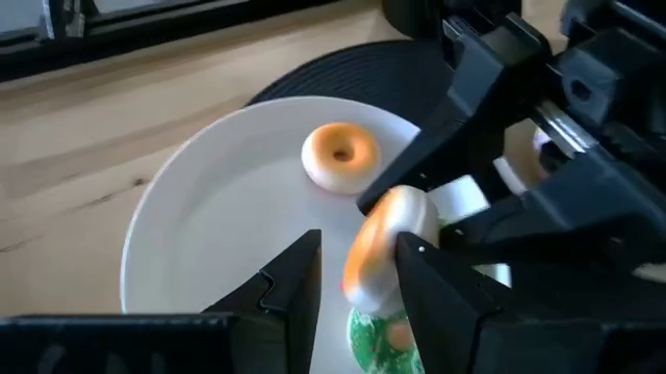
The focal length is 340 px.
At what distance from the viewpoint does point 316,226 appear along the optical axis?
0.668ft

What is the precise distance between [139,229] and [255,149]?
0.080 metres

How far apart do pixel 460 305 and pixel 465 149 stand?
3.56 inches

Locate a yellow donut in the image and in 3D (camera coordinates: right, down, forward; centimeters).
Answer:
(387, 249), at (1.8, 2.0, 11.5)

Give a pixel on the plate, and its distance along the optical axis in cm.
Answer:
(208, 217), 19.6 cm

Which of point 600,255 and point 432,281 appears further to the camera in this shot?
point 600,255

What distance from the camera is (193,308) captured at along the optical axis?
17.3 centimetres

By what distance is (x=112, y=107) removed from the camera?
0.231 meters

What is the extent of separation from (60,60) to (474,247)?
295 millimetres

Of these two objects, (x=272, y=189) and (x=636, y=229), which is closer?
(x=636, y=229)

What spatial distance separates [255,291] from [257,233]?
135 millimetres

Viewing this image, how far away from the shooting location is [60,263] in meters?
0.179

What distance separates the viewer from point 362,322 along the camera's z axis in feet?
0.543

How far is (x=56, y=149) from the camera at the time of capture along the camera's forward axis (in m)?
0.211

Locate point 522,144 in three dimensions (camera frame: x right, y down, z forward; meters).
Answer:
(0.134, -0.033, 0.240)

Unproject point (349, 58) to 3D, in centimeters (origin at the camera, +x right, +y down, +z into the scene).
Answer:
(1.1, -10.9, 27.8)

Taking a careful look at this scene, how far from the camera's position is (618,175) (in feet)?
0.307

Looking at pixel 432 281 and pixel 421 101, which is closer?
pixel 432 281

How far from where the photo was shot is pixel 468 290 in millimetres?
69
